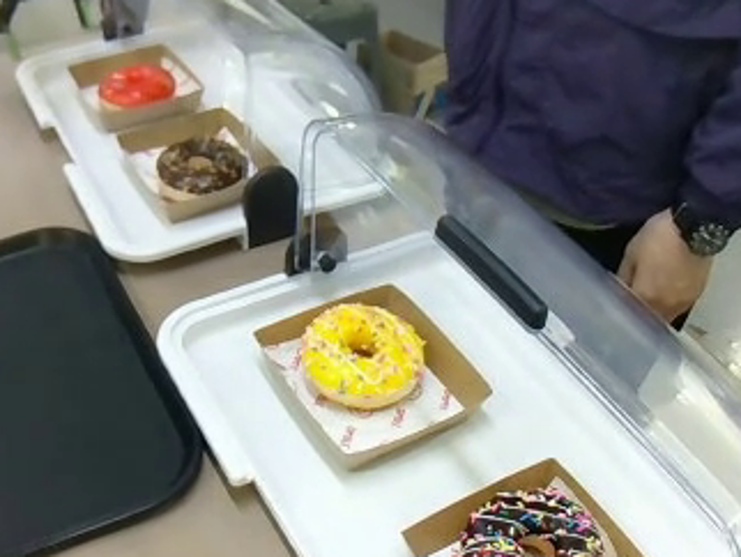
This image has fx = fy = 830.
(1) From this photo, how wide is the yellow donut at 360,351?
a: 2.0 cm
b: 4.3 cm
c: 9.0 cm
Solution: c
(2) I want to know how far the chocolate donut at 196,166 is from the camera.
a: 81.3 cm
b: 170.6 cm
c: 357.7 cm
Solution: a
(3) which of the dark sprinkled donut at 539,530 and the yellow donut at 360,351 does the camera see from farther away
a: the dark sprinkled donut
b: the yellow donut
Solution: b
